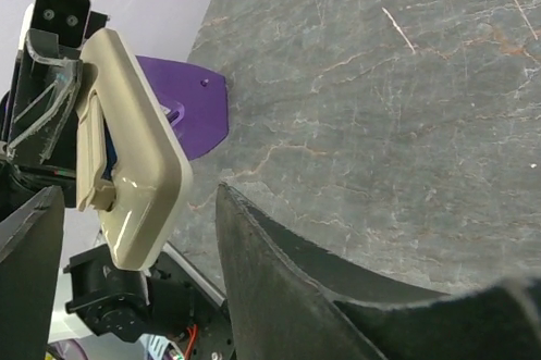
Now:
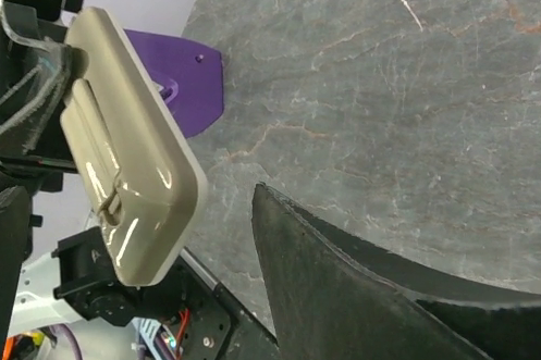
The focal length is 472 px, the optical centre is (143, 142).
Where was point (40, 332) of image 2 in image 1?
[49, 354]
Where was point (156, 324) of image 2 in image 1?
[164, 342]
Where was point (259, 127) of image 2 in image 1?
[263, 147]
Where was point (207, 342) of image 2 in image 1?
[215, 357]
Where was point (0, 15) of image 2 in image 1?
[26, 40]
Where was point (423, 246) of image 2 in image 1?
[422, 256]
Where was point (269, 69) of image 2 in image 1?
[271, 91]
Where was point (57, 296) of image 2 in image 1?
[69, 310]
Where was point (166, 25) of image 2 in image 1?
[172, 51]
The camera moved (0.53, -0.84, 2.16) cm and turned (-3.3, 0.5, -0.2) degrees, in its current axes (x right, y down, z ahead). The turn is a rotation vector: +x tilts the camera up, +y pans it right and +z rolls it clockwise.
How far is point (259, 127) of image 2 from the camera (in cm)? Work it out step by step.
Same point in image 1: (263, 147)
Lens distortion: small
Without the rotation = (263, 147) rotated by (3.3, -0.5, 0.2) degrees = (259, 120)
Parallax in y = 120 − 127 = -7 px, too small to triangulate
Depth by eye ≈ 51.5 cm
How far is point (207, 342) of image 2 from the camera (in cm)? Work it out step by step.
Same point in image 1: (215, 357)
Lens distortion: small
Without the rotation = (215, 357) rotated by (3.3, -0.5, 0.2) degrees = (208, 325)
Parallax in y = 325 − 342 = -17 px
Pixels from centre = 325 − 142 = 183 px
Depth = (focal length × move down − pixels from centre × move ahead) / parallax = (472 × (-0.84) − 183 × 2.16) / (-17) = (-396.48 − 395.28) / (-17) = -791.76 / (-17) = 46.6 cm
